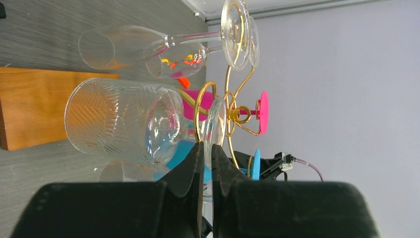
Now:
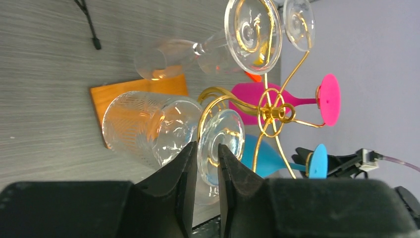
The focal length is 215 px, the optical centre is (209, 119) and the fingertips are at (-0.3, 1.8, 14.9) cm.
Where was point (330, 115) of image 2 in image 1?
[263, 125]
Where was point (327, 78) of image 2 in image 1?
[263, 94]
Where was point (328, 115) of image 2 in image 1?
[262, 125]
